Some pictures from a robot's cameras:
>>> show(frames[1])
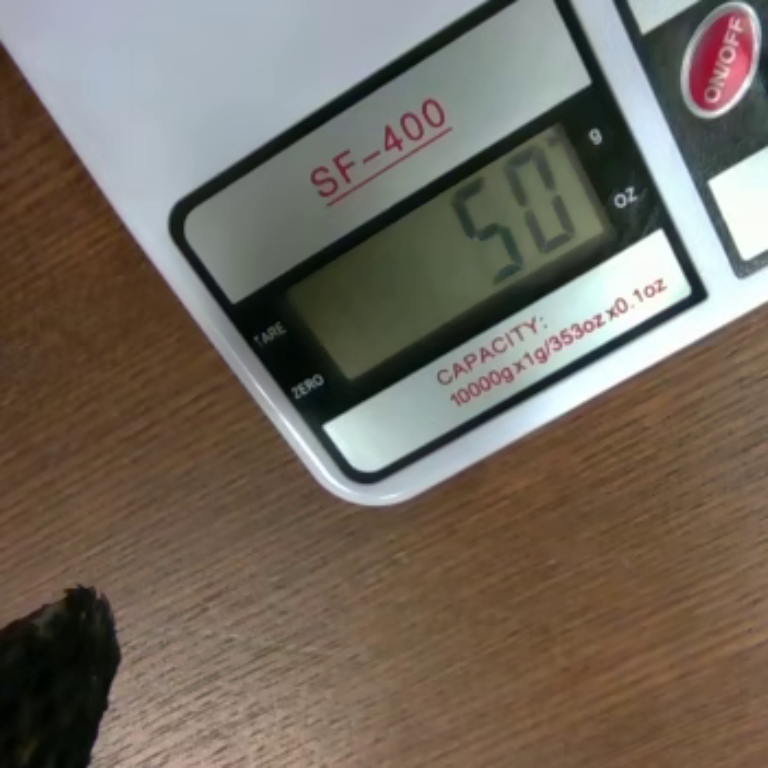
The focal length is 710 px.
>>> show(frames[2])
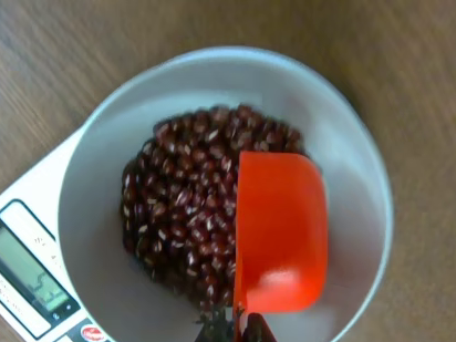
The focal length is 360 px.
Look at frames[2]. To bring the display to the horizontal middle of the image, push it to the right.
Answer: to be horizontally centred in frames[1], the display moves left.
